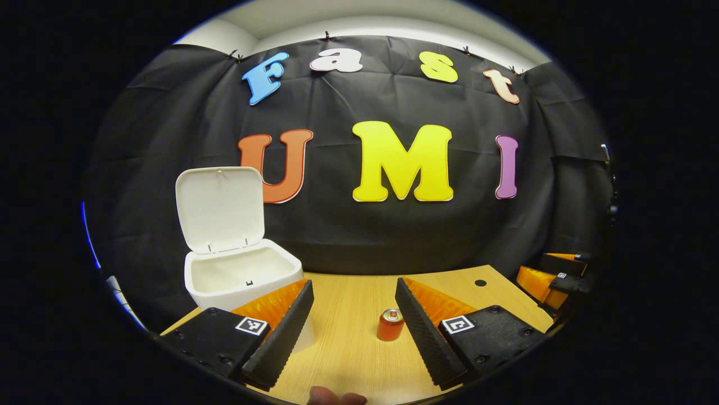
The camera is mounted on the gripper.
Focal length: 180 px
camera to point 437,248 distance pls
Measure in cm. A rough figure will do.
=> 59 centimetres
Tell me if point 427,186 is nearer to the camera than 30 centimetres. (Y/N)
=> N
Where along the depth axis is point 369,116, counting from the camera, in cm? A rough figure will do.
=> 54 centimetres
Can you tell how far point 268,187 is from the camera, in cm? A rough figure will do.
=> 58 centimetres
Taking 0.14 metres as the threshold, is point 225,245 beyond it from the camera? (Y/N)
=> Y
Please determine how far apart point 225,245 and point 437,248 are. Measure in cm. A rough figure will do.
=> 65 centimetres
